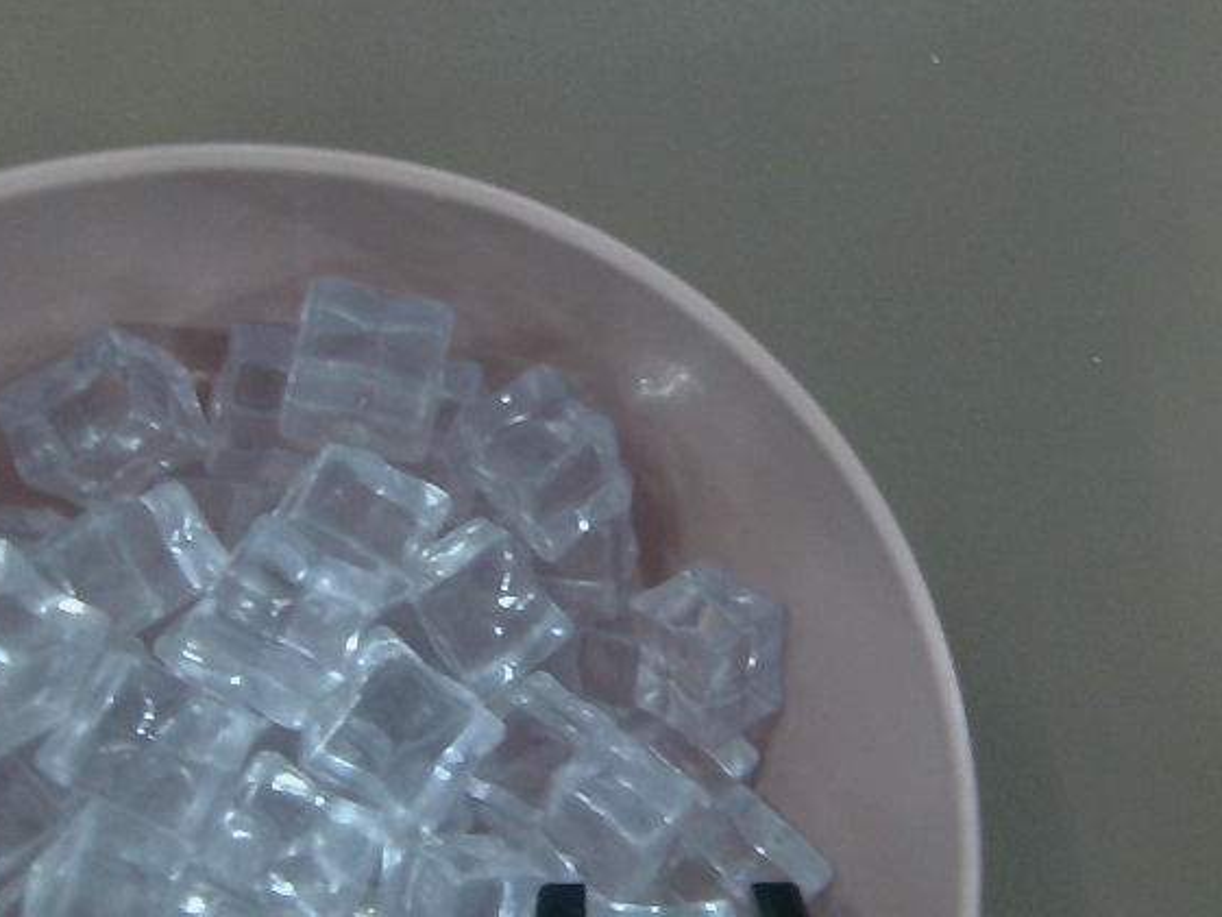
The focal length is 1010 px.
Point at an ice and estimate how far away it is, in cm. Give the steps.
Pixel: (96, 425)
Edges: (68, 354), (138, 489)
Size in the image = sqrt((138 - 68)^2 + (489 - 354)^2) = 152 px
True size ≈ 2.5 cm
Distance from the camera = focal length * true size / size in the image = 1010 * 2.5 / 152 = 16.6 cm
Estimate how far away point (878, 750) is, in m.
0.165
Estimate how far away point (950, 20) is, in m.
0.272
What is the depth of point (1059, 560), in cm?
27.4
